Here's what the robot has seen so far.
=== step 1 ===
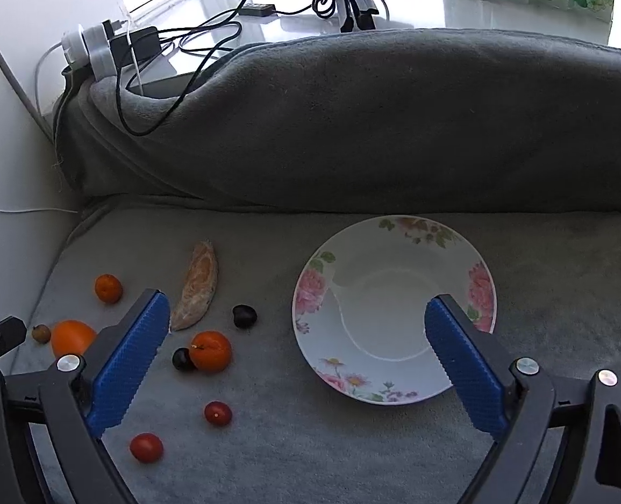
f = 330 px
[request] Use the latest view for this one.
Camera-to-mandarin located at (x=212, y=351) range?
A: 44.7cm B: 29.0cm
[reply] B
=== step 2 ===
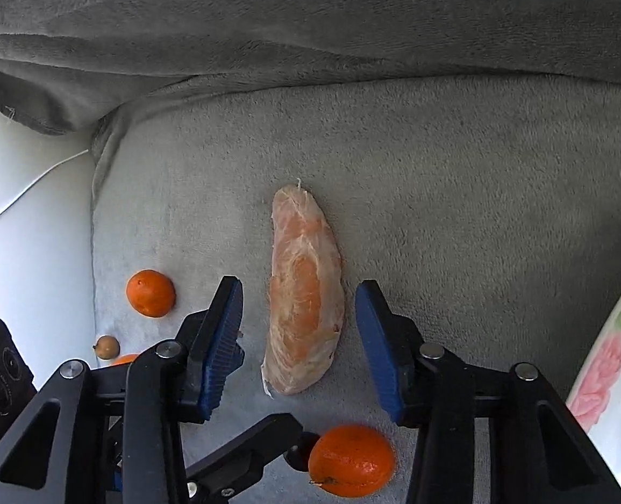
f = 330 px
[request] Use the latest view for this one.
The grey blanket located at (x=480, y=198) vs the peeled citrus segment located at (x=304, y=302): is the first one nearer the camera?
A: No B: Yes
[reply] B
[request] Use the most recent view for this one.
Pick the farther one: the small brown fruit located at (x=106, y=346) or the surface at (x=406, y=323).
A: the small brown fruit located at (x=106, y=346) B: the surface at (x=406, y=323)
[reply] A
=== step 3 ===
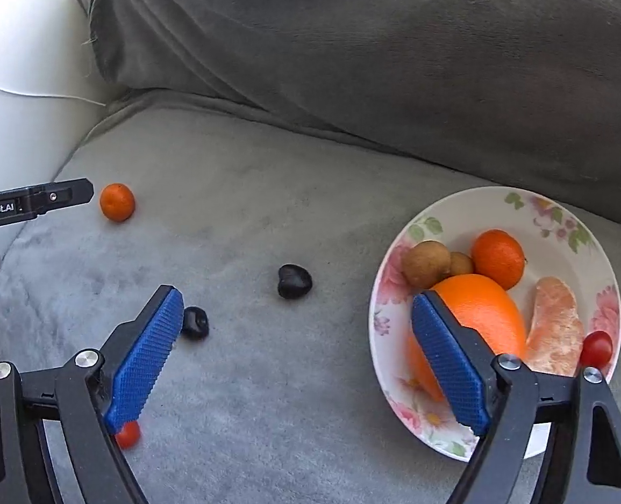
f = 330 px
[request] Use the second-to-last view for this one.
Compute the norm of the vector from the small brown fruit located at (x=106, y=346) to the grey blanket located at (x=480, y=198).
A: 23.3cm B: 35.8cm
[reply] B
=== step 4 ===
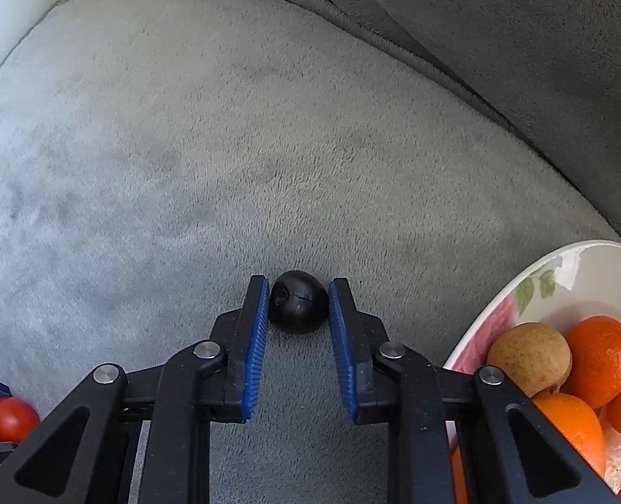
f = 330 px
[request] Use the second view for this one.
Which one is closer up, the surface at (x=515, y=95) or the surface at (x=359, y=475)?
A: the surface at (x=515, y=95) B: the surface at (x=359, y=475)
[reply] A
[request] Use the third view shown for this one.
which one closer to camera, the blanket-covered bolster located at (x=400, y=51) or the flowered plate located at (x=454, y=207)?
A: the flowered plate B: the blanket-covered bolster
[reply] B
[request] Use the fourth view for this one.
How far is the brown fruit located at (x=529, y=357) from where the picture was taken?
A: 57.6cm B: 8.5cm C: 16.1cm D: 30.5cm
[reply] B
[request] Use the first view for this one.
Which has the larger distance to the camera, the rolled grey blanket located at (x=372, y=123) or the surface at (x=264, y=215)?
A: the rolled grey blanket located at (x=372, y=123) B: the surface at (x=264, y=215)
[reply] B
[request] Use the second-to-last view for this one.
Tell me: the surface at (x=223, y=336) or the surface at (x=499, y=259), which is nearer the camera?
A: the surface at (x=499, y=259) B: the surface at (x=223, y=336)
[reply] A
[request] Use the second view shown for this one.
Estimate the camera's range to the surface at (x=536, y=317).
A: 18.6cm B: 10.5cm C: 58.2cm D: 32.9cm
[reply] B
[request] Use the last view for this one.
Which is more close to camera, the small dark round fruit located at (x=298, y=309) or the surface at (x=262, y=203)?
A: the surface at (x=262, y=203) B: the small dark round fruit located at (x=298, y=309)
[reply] B
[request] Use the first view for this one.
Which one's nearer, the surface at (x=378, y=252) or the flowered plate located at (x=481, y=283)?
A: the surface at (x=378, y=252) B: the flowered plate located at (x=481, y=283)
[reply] B
